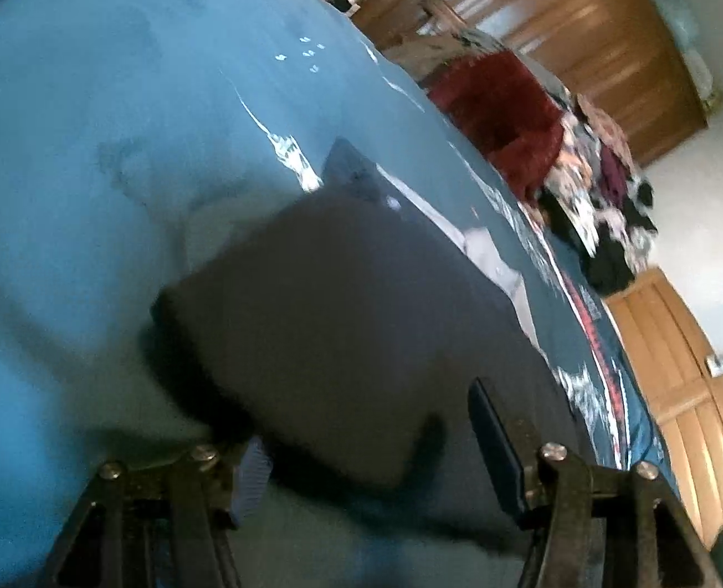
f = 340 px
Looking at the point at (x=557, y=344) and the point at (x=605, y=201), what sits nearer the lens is the point at (x=557, y=344).
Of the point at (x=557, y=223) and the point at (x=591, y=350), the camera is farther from the point at (x=557, y=223).
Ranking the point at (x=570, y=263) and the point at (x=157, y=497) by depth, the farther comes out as the point at (x=570, y=263).
